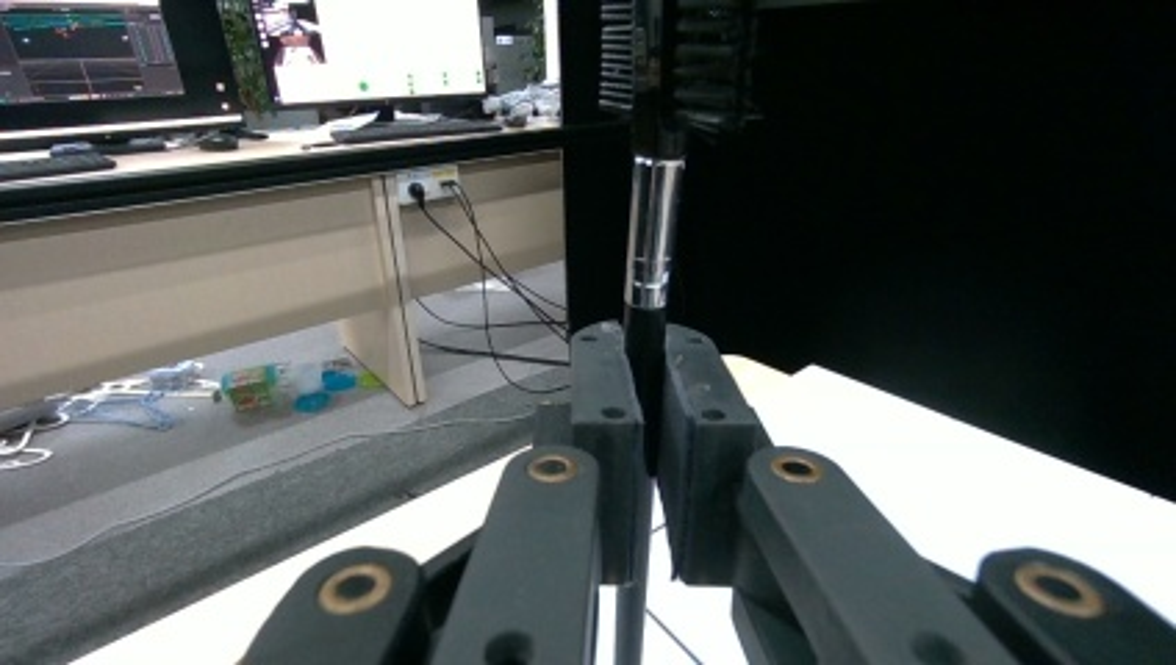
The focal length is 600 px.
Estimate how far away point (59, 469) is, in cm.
144.1
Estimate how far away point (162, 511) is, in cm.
131.6
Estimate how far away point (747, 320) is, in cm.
121.2
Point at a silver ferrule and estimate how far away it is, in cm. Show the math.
Position in the image: (655, 173)
Edge pixels: (641, 305), (659, 162)
Span in pixels = sqrt((659 - 641)^2 + (305 - 162)^2) = 144 px
Real span: about 2.2 cm
Depth = focal length * real span / span in pixels = 600 * 2.2 / 144 = 9.2 cm
